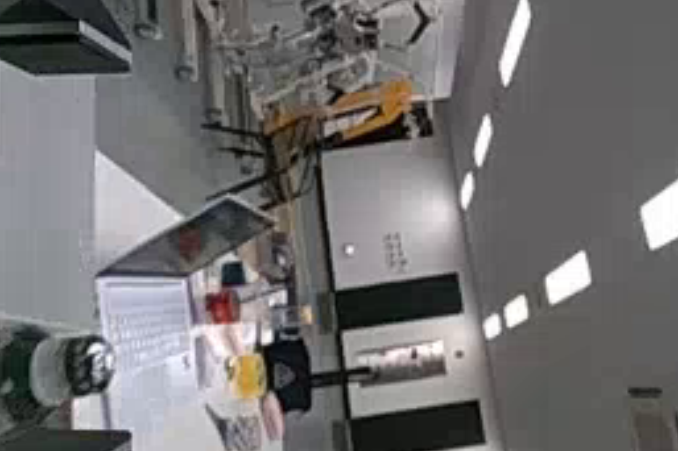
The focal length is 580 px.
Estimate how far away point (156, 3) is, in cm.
339.0
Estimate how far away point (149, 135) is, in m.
2.968
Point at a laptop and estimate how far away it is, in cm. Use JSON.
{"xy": [141, 283], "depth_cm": 98.2}
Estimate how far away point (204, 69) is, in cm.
403.9
